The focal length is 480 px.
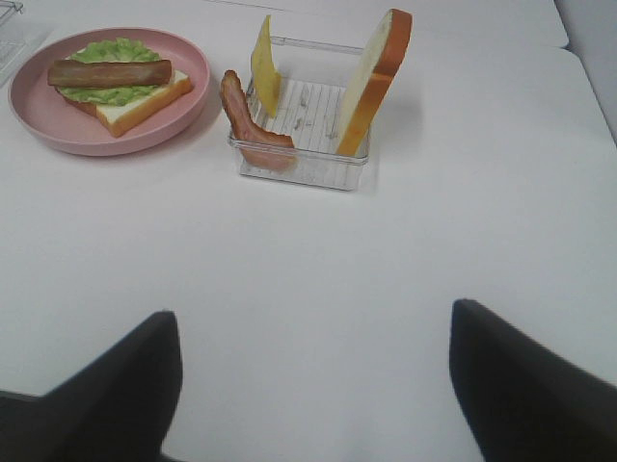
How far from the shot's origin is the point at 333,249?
428 millimetres

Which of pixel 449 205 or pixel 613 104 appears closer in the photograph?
pixel 449 205

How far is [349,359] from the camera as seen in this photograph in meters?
0.363

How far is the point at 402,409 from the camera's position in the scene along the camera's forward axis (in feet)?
1.121

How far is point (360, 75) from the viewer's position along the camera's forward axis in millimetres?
482

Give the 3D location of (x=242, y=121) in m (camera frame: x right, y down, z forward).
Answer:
(-0.062, -0.086, 0.450)

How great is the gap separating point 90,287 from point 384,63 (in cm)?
30.8

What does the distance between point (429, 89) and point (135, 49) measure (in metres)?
0.349

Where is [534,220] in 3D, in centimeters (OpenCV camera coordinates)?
(21.6, 0.7, 46.5)

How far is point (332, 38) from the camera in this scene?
2.137 ft

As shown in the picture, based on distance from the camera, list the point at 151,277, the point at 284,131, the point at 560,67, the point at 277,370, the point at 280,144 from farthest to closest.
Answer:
the point at 560,67, the point at 284,131, the point at 280,144, the point at 151,277, the point at 277,370

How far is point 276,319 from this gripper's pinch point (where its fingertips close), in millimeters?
267

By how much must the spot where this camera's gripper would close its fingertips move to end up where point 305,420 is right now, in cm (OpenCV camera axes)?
(-0.2, 11.1, 21.3)

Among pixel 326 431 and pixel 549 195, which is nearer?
pixel 326 431

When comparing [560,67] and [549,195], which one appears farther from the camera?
[560,67]

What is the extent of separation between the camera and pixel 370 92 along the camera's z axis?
43.7 centimetres

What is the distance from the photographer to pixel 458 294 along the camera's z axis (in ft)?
1.333

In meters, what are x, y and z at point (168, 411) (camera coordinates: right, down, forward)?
(-0.031, 0.044, 0.109)

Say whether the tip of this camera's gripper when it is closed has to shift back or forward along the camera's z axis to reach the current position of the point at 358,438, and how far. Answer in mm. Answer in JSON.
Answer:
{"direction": "forward", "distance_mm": 207}

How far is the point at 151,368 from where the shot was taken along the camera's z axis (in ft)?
0.325

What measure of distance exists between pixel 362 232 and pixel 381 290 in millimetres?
62

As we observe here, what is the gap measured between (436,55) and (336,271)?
374mm

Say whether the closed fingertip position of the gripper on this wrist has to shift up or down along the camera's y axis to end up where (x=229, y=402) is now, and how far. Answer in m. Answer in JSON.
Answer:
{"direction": "down", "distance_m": 0.101}

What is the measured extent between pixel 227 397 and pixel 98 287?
142 mm

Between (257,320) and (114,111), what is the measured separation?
0.273 metres

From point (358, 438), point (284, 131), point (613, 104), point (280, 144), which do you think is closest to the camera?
point (358, 438)

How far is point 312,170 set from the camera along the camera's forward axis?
45.7cm
